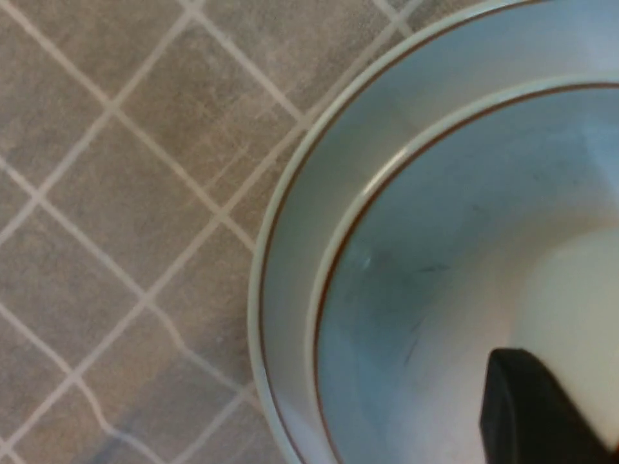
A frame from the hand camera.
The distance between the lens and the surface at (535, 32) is 6.0 inches.
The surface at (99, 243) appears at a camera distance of 7.8 inches.
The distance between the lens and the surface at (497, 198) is 6.5 inches.
